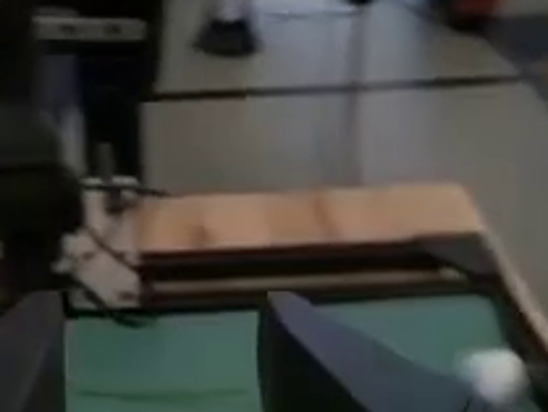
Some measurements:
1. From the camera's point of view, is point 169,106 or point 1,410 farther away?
point 169,106
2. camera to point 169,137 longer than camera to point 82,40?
yes
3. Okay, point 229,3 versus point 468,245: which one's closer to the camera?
point 468,245
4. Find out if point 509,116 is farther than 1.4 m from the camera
yes
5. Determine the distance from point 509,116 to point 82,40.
2.61 m
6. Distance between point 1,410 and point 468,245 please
0.73 m
